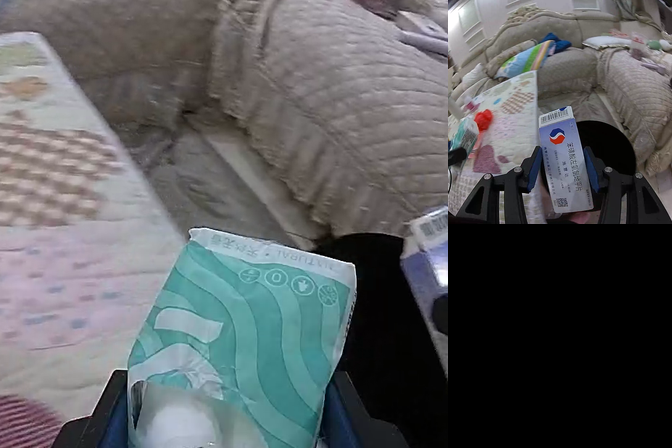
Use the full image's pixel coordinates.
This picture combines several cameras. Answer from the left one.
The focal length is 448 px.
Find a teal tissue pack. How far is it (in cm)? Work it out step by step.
Position in the image: (236, 383)
Edges: (127, 365), (321, 415)
Span in pixels = √((321 − 127)² + (415 − 365)²) = 200 px
Physical span ≈ 5.1 cm
Depth = focal length × physical span / span in pixels = 448 × 5.1 / 200 = 11.4 cm
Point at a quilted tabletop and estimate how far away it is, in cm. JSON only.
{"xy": [33, 151], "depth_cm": 30.8}
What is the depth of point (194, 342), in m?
0.115
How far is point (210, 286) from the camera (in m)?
0.123
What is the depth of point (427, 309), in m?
0.199
